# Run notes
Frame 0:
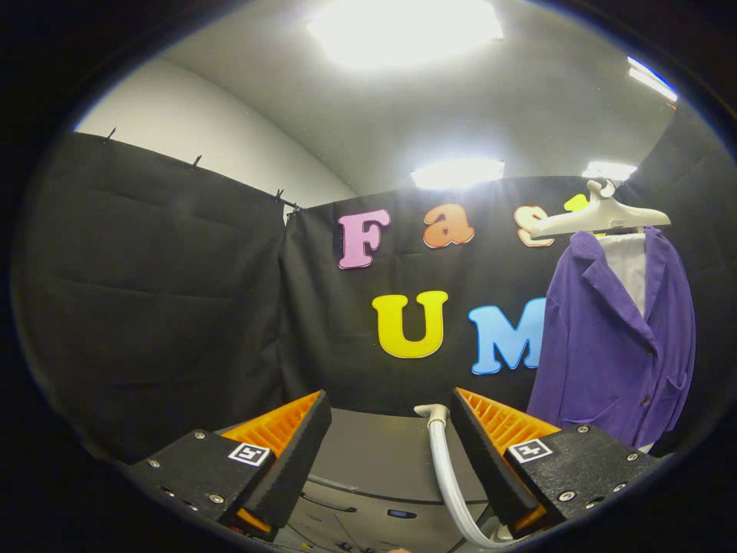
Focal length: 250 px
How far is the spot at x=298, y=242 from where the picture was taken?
That's 4.0 feet.

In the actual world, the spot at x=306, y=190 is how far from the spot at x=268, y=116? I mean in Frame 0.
Just about 3.2 feet.

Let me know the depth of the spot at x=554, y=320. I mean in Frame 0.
Its depth is about 1.1 feet.

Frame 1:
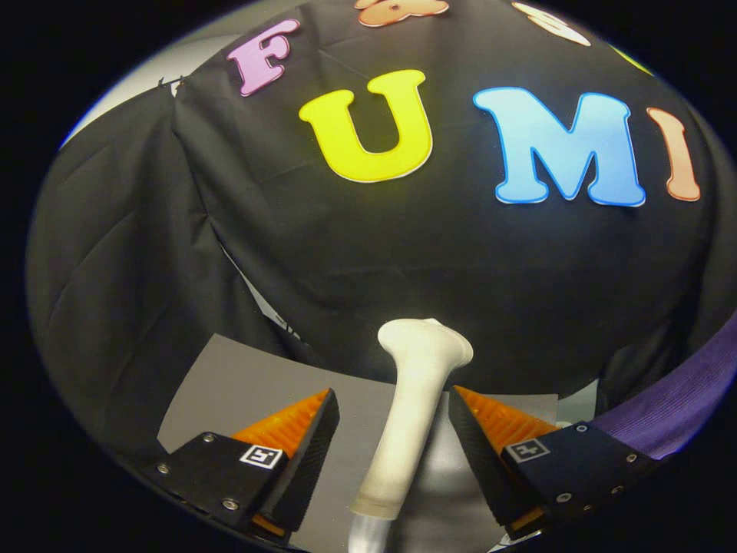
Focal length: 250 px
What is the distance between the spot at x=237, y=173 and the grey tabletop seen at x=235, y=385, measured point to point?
Around 2.1 feet.

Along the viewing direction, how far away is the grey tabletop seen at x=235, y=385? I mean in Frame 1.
Estimated at 1.0 feet.

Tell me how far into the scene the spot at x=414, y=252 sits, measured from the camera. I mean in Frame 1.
2.1 feet.

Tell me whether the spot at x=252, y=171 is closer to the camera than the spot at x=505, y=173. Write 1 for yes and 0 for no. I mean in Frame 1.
0

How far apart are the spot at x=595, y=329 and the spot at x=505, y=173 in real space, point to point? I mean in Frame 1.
Estimated: 1.9 feet.

